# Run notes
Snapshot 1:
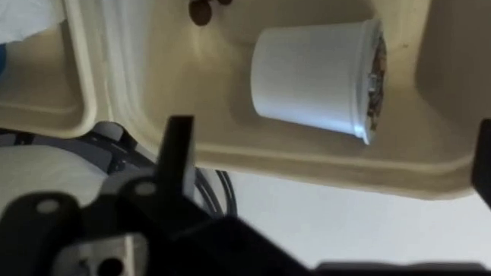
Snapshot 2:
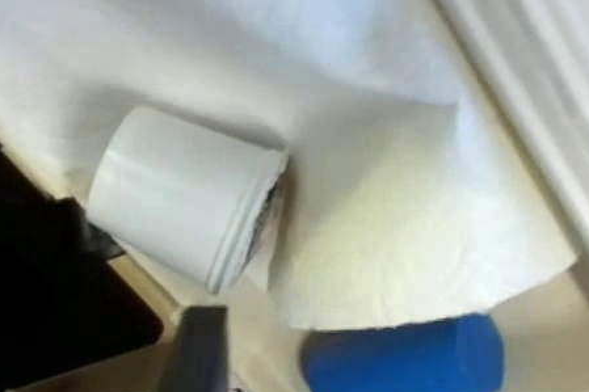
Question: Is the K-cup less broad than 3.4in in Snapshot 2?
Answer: yes

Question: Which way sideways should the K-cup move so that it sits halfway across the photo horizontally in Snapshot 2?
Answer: right

